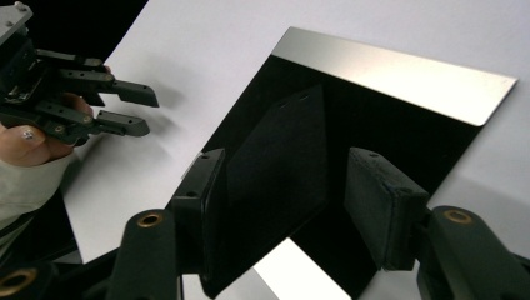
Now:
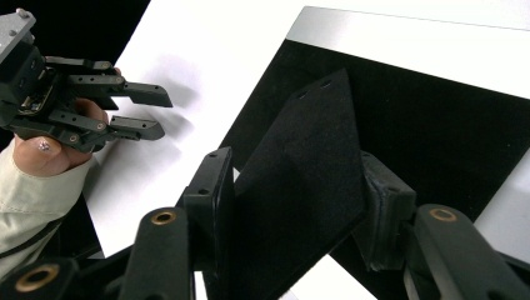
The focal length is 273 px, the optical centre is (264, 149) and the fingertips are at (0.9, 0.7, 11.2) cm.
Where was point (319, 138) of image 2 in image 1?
[295, 142]
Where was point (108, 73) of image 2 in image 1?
[98, 70]
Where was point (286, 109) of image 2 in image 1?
[268, 116]
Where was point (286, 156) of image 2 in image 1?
[266, 156]
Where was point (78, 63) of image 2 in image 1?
[69, 58]
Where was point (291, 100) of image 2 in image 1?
[273, 109]
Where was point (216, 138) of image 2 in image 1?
[202, 139]
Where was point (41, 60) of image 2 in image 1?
[33, 52]
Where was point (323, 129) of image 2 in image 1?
[298, 135]
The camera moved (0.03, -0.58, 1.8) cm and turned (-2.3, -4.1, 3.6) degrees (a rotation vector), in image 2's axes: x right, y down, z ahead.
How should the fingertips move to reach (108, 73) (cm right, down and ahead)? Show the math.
Match in image 1: (98, 70)
Lens distortion: small
Corrected for the turn = (98, 70) rotated by (2.3, 4.1, -3.6) degrees = (117, 71)
Shift in x = 117 - 108 = 9 px, too small to triangulate
Depth by eye ≈ 27.3 cm
Right of the camera ≈ -15.8 cm
Down from the camera ≈ -7.8 cm
From the fingertips = (right, down, depth) - fingertips = (-15.8, -7.8, 27.3) - (0.9, 0.7, 11.2) = (-16.7, -8.5, 16.1) cm
Between the fingers? no
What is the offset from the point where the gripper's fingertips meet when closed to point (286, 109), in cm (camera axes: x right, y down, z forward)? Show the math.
Match in image 1: (268, 116)
Lens distortion: small
Corrected for the turn = (268, 116) rotated by (2.3, 4.1, -3.6) degrees = (285, 104)
Shift in y = 104 - 109 = -5 px, too small to triangulate
Depth by eye ≈ 17.3 cm
Right of the camera = (x - centre x) × depth / focal length = (286 - 264) × 17.3 / 273 = 1.4 cm
Down from the camera = (y - centre y) × depth / focal length = (109 - 149) × 17.3 / 273 = -2.5 cm
From the fingertips = (right, down, depth) - fingertips = (1.4, -2.5, 17.3) - (0.9, 0.7, 11.2) = (0.5, -3.2, 6.1) cm
Between the fingers? no
